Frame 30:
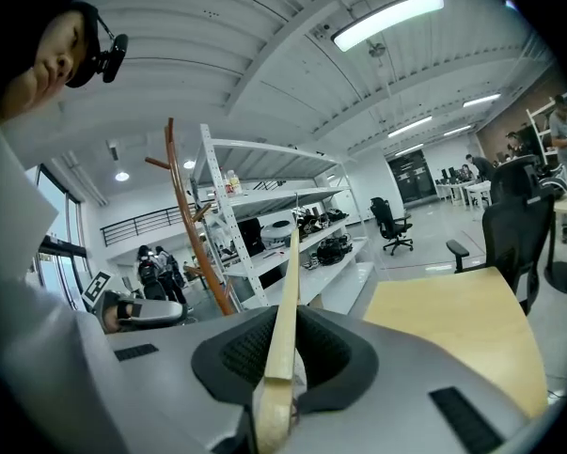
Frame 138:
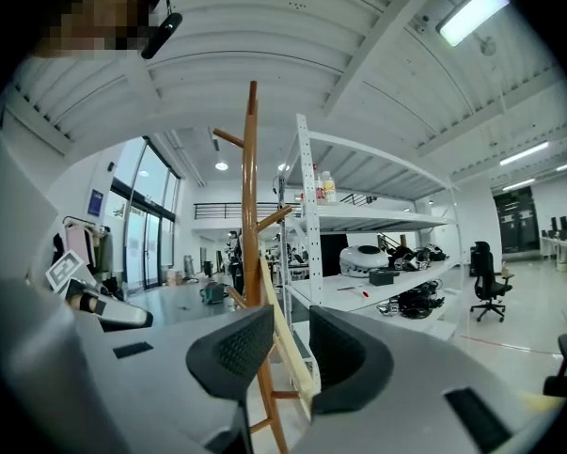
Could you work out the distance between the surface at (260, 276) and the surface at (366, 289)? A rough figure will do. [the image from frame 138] 2 feet
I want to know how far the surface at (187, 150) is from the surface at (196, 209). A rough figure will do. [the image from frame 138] 8 feet
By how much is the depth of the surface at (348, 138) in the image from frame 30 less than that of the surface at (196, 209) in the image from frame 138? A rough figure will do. 8 feet
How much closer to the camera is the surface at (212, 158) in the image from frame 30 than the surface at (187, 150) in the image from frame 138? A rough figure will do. 12 feet
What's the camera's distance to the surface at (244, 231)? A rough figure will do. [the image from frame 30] 6 feet
